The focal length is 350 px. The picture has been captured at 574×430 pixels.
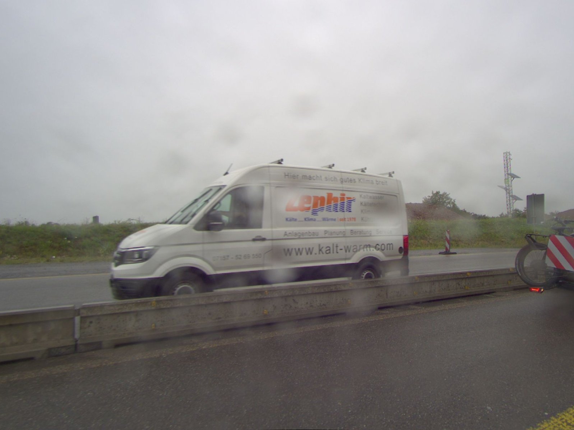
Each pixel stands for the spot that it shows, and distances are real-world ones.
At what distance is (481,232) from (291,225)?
317cm

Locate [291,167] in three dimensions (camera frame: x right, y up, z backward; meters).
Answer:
(0.09, 0.85, -6.58)

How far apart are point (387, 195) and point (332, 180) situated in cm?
143

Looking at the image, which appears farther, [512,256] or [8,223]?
[8,223]

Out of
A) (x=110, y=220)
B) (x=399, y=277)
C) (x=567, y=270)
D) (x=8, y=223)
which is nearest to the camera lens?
(x=567, y=270)

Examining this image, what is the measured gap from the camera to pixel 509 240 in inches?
210

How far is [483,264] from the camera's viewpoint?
216 inches

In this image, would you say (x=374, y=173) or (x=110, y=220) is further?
(x=110, y=220)

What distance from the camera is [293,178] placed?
664cm

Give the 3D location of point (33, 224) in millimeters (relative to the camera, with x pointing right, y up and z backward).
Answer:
(-12304, -429, -17966)

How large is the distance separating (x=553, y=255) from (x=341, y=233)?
3.44 metres

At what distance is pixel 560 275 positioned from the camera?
4.90 m

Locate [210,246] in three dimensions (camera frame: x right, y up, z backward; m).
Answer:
(-1.28, -0.51, -6.00)

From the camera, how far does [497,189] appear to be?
17.8 feet

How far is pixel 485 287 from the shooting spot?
541cm

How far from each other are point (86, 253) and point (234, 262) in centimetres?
1340

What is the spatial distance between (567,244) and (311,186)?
13.5 ft

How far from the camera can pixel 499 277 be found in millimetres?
5320

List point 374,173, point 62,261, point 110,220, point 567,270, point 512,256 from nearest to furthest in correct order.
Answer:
point 567,270 → point 512,256 → point 374,173 → point 62,261 → point 110,220

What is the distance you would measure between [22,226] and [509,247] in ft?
65.9

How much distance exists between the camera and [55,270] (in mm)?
10703

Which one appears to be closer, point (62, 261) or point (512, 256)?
point (512, 256)

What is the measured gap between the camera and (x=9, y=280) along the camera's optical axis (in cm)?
881
